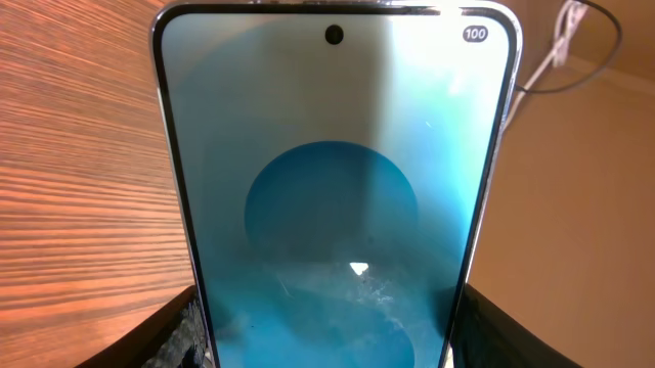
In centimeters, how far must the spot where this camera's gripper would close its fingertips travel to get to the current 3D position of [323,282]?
1.1

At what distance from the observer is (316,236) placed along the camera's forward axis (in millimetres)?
83

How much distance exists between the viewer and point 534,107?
0.85 metres

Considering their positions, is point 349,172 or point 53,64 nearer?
point 349,172

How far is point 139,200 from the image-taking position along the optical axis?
0.26 metres

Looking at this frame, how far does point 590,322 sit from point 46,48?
39.28 inches

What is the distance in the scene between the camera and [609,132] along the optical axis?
75.2 centimetres

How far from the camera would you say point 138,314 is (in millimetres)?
327

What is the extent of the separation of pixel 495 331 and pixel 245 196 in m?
0.06

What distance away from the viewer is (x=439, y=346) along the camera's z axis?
0.09 meters

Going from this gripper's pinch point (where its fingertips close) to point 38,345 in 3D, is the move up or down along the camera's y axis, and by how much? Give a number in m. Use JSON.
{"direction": "down", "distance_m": 0.097}

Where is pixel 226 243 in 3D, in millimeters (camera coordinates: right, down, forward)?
(-25, 15, 82)

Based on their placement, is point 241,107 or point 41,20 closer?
point 241,107

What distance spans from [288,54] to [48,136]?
0.664 ft

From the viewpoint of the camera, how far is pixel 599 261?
0.73 meters

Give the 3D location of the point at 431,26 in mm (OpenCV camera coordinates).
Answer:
(20, -32, 65)

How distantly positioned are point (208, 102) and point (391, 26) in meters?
0.04

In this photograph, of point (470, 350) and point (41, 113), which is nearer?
point (470, 350)

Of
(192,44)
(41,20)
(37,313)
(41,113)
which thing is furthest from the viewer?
(37,313)

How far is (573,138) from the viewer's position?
0.79 m

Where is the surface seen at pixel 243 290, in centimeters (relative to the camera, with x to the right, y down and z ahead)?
(-2.3, 2.8, 8.8)

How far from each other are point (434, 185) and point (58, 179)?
0.779 ft

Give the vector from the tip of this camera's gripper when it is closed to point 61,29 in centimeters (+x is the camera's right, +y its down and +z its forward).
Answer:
(-13.8, -11.5, 7.6)

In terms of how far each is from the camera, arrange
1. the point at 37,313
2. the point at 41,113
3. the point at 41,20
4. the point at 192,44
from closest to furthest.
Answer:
the point at 192,44, the point at 41,20, the point at 41,113, the point at 37,313

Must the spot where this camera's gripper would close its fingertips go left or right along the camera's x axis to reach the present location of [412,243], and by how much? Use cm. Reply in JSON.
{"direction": "right", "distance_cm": 2.2}

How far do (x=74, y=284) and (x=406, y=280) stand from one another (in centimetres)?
28.7

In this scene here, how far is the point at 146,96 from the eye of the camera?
0.716 ft
